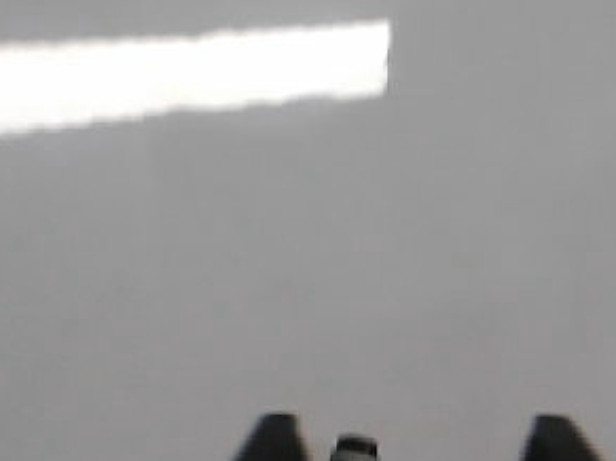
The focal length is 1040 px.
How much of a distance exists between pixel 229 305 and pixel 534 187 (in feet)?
0.414

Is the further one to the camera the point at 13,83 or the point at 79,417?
the point at 13,83

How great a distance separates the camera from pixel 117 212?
1.078ft

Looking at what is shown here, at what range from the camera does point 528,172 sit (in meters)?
0.384

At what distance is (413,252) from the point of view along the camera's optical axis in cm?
35.9

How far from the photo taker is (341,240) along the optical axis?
352 millimetres

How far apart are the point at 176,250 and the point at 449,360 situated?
0.324ft

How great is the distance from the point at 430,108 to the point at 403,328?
0.083 meters

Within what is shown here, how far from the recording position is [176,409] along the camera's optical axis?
1.045 ft

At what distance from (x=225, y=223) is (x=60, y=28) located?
8.0 cm

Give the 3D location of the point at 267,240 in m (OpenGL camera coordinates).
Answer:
(-0.013, -0.003, -0.343)

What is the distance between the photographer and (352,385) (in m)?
0.339

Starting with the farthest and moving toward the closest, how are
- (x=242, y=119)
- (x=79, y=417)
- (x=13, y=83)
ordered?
(x=242, y=119), (x=13, y=83), (x=79, y=417)

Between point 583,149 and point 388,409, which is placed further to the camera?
point 583,149

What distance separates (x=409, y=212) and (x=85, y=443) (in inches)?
5.14

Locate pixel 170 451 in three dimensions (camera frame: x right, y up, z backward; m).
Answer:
(-0.040, -0.064, -0.314)

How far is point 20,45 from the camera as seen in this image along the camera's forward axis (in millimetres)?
333

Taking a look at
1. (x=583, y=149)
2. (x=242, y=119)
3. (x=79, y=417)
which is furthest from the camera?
(x=583, y=149)

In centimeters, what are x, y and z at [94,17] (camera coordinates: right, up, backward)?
(-6.8, 6.9, -34.3)

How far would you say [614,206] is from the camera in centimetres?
39.3

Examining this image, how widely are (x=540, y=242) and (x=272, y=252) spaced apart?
4.07 inches

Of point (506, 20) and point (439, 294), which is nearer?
point (439, 294)

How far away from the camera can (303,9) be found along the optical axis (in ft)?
1.216
